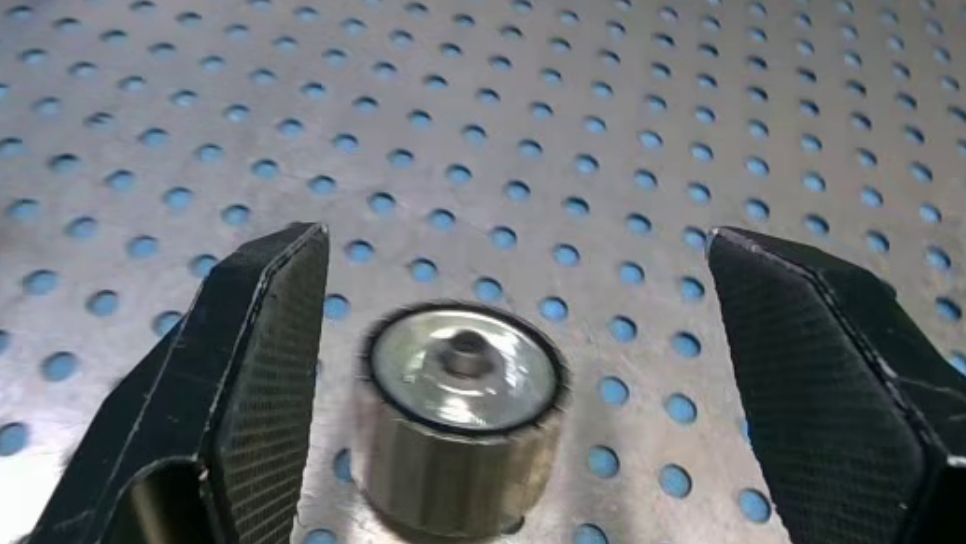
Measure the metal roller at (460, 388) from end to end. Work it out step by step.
Actual span ≈ 4.2 cm
Endpoints: (432, 533), (477, 307)
Span in the image = √((477 − 432)² + (533 − 307)²) = 230 px
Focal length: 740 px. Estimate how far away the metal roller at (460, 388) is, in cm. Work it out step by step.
Distance from the camera = focal length × actual span ÷ span in the image = 740 × 4.2 ÷ 230 = 13.5 cm
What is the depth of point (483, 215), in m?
0.19
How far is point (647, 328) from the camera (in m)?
0.17
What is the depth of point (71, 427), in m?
0.14
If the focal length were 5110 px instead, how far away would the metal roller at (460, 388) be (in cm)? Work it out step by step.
Distance from the camera = focal length × actual span ÷ span in the image = 5110 × 4.2 ÷ 230 = 93.3 cm
